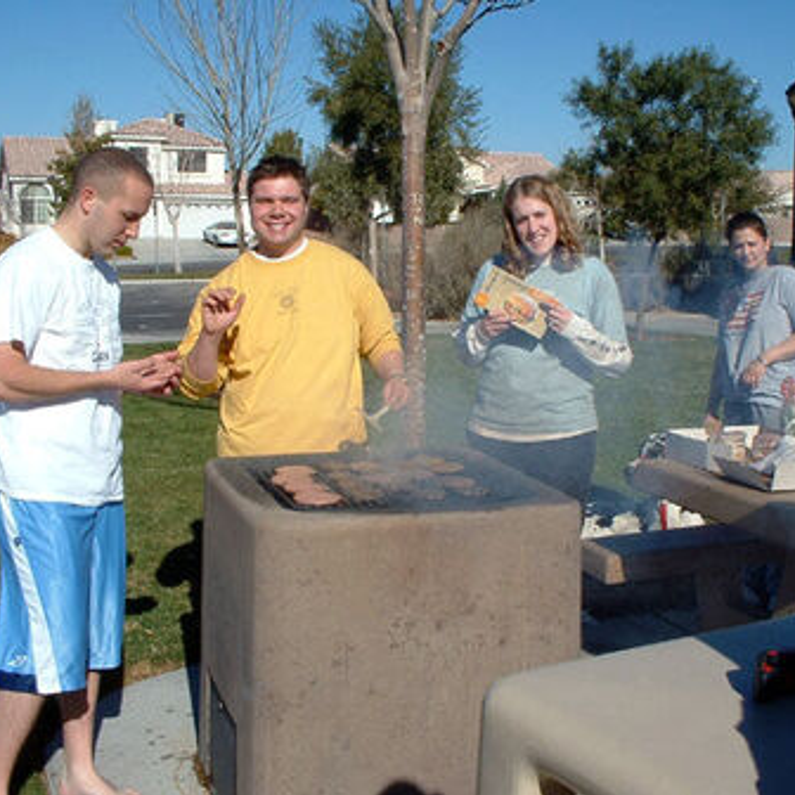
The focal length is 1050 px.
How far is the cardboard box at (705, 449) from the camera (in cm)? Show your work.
Edge pixels: (663, 445), (753, 443)
True span ≈ 29.4 cm
Span in the image = √((753 − 663)² + (445 − 443)²) = 90 px
Distance from the camera = focal length × true span / span in the image = 1050 × 29.4 / 90 = 343.0 cm
